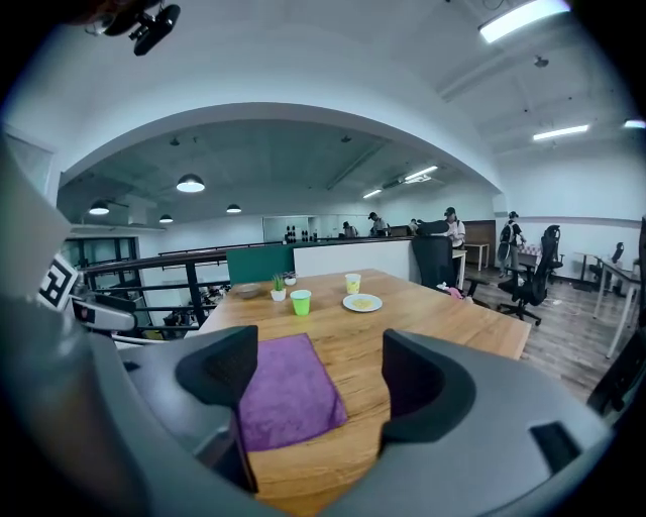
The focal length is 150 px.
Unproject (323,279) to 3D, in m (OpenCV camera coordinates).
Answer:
(0.012, 0.149, 0.943)

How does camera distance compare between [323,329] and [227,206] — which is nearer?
[323,329]

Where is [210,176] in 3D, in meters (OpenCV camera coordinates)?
(-3.365, -2.403, 3.696)

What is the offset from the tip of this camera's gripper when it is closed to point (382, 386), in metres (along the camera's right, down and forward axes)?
(0.122, 0.197, 0.119)

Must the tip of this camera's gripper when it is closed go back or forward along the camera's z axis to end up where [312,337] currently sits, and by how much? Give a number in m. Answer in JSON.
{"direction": "forward", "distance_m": 0.292}

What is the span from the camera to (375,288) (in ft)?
2.428

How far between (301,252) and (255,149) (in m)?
3.537

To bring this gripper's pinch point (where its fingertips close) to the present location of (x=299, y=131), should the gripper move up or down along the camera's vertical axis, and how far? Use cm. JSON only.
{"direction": "up", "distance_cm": 260.8}

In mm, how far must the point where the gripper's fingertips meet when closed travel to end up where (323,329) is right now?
371

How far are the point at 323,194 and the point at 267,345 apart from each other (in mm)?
5762

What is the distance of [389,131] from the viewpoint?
1252mm

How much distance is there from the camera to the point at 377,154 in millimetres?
3417

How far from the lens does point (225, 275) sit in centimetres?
428.4

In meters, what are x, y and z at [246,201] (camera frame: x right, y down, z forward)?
(-2.713, -1.961, 5.030)

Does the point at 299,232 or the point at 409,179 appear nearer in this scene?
the point at 409,179

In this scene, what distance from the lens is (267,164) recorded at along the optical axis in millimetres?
3750

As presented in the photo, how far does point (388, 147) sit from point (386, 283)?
148.81 inches

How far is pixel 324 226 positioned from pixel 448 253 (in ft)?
15.118

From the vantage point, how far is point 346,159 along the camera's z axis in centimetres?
376.8

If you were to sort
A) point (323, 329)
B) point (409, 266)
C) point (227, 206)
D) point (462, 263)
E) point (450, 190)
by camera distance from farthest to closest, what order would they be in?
point (227, 206) > point (450, 190) > point (462, 263) > point (409, 266) > point (323, 329)

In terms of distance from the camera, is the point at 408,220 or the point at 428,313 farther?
the point at 408,220

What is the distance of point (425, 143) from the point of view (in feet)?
4.474

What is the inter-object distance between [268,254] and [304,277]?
0.278 metres

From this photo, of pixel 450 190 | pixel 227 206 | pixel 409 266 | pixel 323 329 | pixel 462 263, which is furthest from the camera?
pixel 227 206

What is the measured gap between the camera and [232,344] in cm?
6.1

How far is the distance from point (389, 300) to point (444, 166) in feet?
16.085

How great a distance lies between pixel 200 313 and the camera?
928 millimetres
